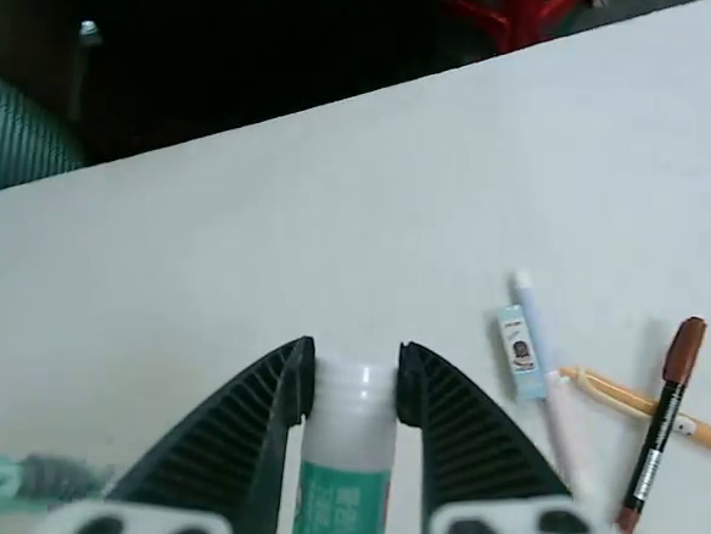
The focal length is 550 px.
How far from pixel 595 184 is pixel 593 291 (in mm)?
84

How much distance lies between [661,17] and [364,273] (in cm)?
32.2

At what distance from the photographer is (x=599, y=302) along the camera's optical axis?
0.36 metres

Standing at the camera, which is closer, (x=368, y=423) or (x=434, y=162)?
(x=368, y=423)

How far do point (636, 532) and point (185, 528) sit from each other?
0.31 metres

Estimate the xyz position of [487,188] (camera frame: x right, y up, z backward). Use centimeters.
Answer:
(9.9, 5.9, -41.0)

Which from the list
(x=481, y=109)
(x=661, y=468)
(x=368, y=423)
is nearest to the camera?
(x=368, y=423)

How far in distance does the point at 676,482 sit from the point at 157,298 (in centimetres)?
36.9

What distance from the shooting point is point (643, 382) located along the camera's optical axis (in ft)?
1.09

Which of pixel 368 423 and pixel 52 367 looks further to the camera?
pixel 52 367

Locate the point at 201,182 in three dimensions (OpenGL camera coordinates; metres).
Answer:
(-0.128, 0.070, -0.460)

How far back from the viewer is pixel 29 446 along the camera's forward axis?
1.308ft

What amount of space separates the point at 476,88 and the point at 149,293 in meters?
0.31

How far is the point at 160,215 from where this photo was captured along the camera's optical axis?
0.46 m

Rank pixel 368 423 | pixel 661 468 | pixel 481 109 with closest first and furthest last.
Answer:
pixel 368 423, pixel 661 468, pixel 481 109

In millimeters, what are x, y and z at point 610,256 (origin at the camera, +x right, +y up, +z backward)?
(174, 7, -370)

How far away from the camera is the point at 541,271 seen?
376mm

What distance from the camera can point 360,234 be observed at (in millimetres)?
415

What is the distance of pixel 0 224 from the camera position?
486 mm

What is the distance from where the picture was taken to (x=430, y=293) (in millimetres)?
386

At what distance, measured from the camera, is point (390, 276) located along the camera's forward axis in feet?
1.30

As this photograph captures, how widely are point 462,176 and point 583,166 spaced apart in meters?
0.09

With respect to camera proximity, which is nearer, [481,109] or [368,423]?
[368,423]
